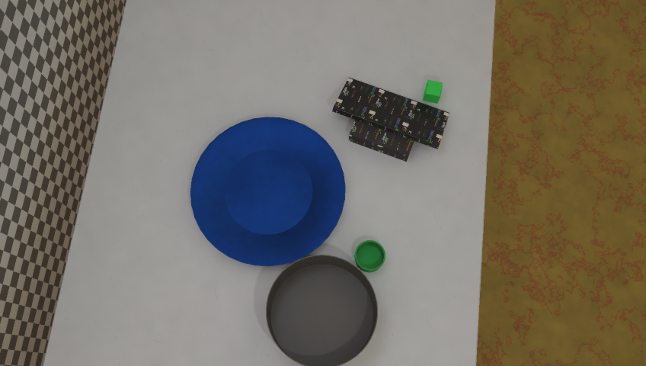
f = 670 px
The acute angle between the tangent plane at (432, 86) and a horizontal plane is 0 deg.
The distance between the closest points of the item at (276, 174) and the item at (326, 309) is 0.4 inches.
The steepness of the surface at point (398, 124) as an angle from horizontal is 25 deg.
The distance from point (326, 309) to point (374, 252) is 4.3 inches.
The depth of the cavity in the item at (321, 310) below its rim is 2.6 inches.
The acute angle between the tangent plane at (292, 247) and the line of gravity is 78 deg.
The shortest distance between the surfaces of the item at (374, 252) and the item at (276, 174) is 1.7 inches.
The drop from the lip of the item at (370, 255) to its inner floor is 0.9 inches.
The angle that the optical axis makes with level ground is 74 deg.
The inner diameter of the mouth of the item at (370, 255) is 1.6 inches.
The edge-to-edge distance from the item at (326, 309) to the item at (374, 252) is 0.4 inches.
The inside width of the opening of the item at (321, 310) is 5.9 inches.
